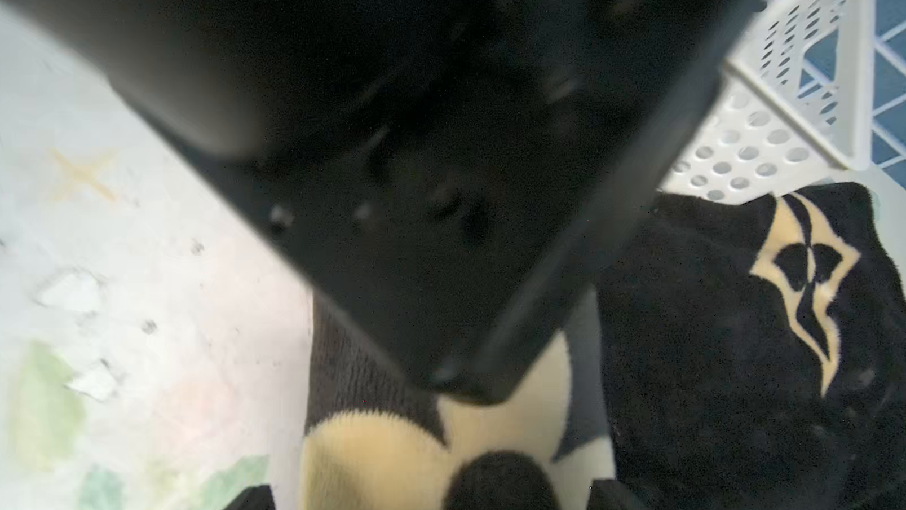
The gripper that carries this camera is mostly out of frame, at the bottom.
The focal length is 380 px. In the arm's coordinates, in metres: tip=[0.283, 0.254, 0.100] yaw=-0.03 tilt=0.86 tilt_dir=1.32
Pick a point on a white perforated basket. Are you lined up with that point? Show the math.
White perforated basket: pixel (782, 131)
Going straight down, the gripper lands at: (417, 492)
Gap right in the image ≈ 0.200 m
Gap up in the image ≈ 0.156 m
Image right, in the arm's axes = (cos(yaw), sin(yaw)) = (cos(-0.03), sin(-0.03)) = (1.000, -0.030)
Image up, in the arm's axes = (-sin(yaw), cos(yaw)) = (0.030, 1.000)
Move = gap right · image right + gap up · image up = 0.200 · (1.000, -0.030) + 0.156 · (0.030, 1.000) = (0.205, 0.150) m
Goal = tip + move = (0.283, 0.254) + (0.205, 0.150) = (0.488, 0.404) m
Distance to move = √(0.205² + 0.150²) = 0.254 m
Lined up (within 0.02 m)? 0.254 ≥ 0.02, so no
